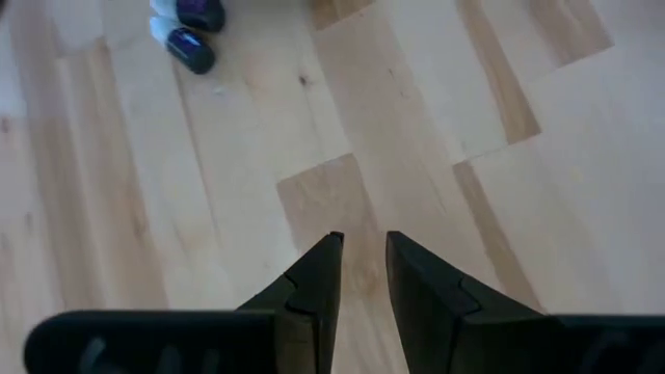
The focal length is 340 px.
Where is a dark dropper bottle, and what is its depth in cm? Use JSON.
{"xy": [183, 43], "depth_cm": 19.4}
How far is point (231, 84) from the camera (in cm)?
20.2
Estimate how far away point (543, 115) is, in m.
0.158
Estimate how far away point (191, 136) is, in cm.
20.5
